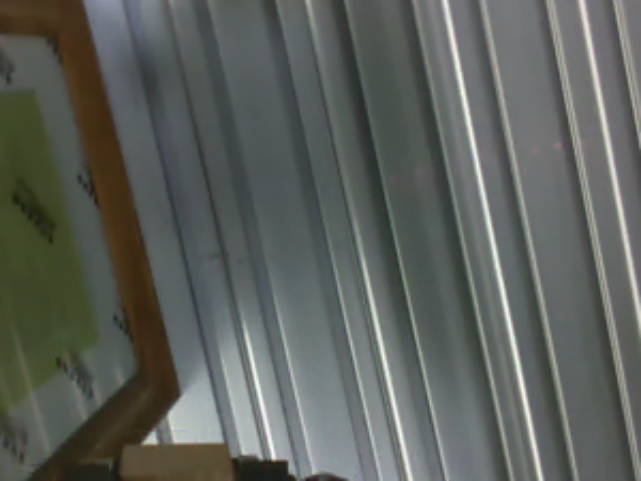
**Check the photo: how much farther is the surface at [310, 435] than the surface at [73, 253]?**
10.5 centimeters

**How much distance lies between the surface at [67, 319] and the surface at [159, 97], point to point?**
15.7 centimeters

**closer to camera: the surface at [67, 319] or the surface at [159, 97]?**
the surface at [67, 319]

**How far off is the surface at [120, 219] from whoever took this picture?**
56.1 centimeters

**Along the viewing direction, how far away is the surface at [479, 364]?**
62.1 centimeters

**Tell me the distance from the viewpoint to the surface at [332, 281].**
60.0 centimeters

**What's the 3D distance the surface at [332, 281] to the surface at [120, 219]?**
13.6 centimeters

